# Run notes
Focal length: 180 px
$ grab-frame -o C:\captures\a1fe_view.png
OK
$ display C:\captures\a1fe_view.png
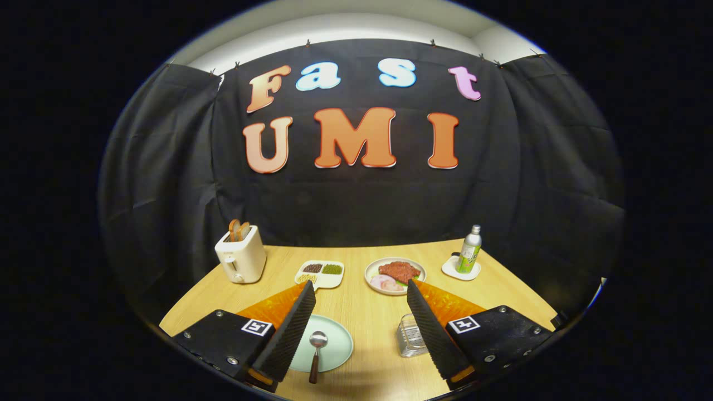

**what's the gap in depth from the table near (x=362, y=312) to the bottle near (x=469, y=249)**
2.5 inches

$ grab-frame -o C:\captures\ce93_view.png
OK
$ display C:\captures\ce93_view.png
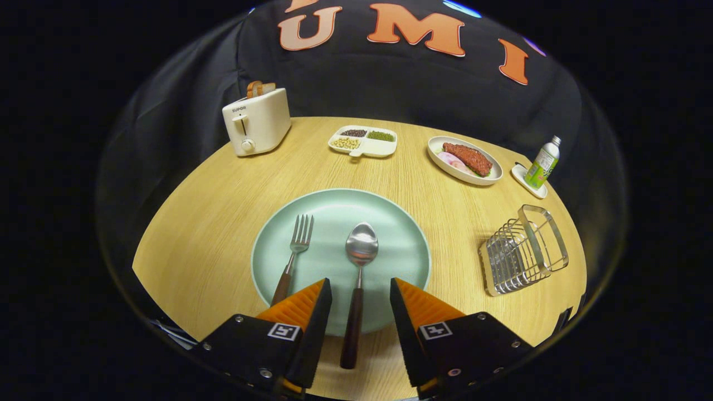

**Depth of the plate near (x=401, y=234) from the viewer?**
8.9 inches

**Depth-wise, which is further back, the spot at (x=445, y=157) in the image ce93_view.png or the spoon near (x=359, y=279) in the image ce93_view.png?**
the spot at (x=445, y=157) in the image ce93_view.png

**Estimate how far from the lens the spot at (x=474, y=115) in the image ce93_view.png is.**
19.5 inches

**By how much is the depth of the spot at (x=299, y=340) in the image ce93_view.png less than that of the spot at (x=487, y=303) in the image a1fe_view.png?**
11.1 inches

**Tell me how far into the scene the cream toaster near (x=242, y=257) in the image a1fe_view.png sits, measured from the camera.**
17.4 inches

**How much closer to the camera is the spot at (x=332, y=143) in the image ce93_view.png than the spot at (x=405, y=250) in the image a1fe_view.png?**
13.2 inches

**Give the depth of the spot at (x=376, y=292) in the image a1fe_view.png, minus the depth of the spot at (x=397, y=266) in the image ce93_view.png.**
11.0 inches

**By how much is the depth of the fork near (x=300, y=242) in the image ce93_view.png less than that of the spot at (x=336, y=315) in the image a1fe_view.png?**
6.8 inches

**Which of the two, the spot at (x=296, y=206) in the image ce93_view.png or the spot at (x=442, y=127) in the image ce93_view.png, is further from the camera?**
the spot at (x=442, y=127) in the image ce93_view.png

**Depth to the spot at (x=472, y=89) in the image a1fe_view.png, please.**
24.3 inches

